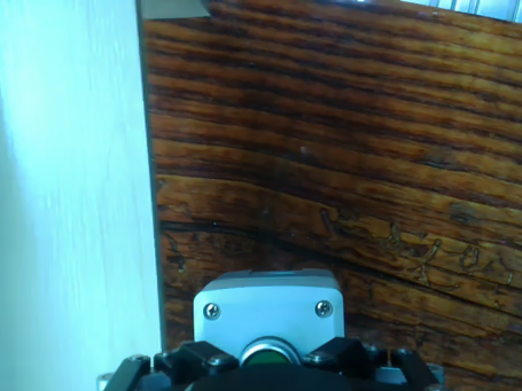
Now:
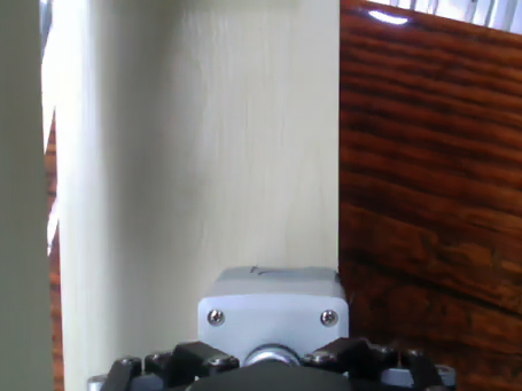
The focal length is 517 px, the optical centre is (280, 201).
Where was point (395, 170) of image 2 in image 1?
[291, 147]
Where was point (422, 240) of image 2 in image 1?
[322, 217]
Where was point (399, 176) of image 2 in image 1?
[296, 153]
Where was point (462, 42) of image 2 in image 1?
[353, 12]
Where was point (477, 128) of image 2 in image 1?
[373, 101]
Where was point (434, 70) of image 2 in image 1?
[325, 42]
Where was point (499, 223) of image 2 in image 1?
[398, 196]
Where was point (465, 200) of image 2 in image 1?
[363, 174]
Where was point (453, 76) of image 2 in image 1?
[345, 47]
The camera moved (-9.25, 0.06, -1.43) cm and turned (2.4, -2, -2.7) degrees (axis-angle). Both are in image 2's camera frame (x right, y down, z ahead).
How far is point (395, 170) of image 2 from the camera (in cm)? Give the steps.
Same point in image 1: (291, 147)
Lens distortion: small
Without the rotation = (291, 147) rotated by (-2.4, 2, 2.7) degrees = (311, 170)
Parallax in x = 311 - 395 = -84 px
Pixels from centre = 311 - 280 = 31 px
Depth = (focal length * move right - pixels from centre * move ahead) / parallax = (517 * (-9.25) - 31 * (-1.43)) / (-84) = (-4782.25 - (-44.33)) / (-84) = -4737.92 / (-84) = 56.4 cm
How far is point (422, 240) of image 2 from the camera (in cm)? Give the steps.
Same point in image 1: (322, 217)
Lens distortion: small
Without the rotation = (322, 217) rotated by (-2.4, 2, 2.7) degrees = (339, 241)
Parallax in x = 339 - 422 = -83 px
Pixels from centre = 339 - 280 = 59 px
Depth = (focal length * move right - pixels from centre * move ahead) / parallax = (517 * (-9.25) - 59 * (-1.43)) / (-83) = (-4782.25 - (-84.37)) / (-83) = -4697.88 / (-83) = 56.6 cm
